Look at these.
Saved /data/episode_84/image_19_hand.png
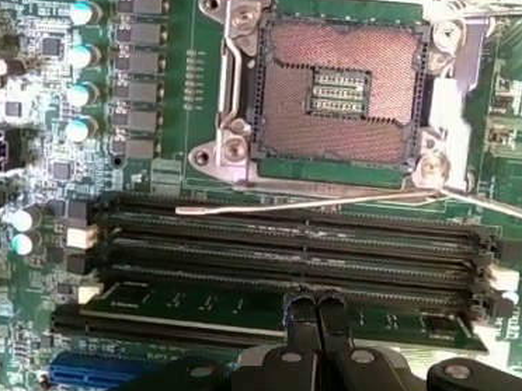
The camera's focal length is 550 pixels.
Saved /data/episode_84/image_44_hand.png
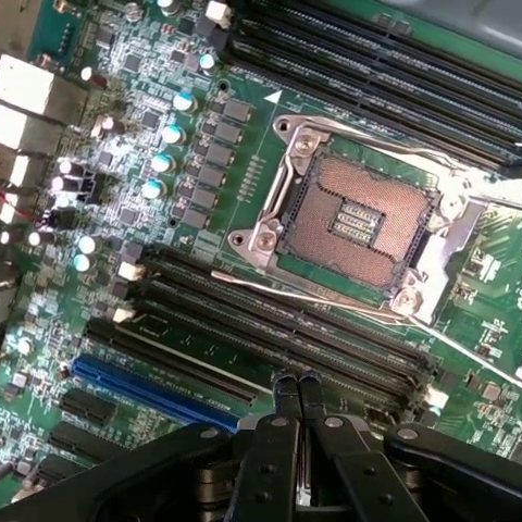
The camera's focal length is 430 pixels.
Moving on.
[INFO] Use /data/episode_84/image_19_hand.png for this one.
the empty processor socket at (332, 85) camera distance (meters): 0.197
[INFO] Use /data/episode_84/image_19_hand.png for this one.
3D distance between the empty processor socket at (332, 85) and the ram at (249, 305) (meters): 0.084
